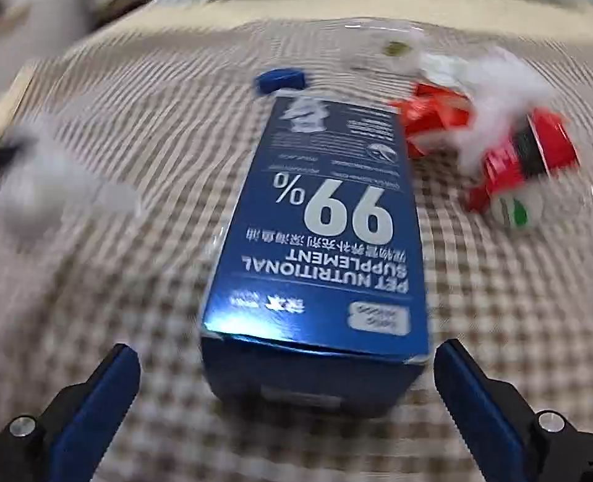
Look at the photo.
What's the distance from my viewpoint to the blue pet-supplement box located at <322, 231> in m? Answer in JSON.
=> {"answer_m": 0.132}
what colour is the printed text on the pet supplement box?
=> The text is mostly white.
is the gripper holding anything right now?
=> No, the jaws look open, with the box in front of and between them.
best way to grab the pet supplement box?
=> Grip its long sides gently, don't crush it.
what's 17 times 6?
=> 102
